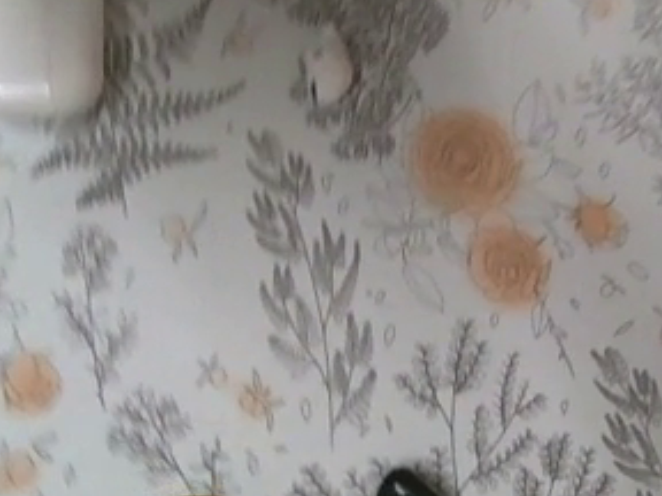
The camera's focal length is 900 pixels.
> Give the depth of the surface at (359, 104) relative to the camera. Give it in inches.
approximately 12.9 in
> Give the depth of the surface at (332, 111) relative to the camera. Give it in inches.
approximately 12.9 in
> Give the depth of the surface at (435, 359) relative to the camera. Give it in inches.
approximately 12.0 in
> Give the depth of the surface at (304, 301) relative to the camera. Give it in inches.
approximately 12.1 in
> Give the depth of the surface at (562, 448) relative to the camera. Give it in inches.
approximately 11.8 in
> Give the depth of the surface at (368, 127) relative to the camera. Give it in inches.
approximately 12.8 in
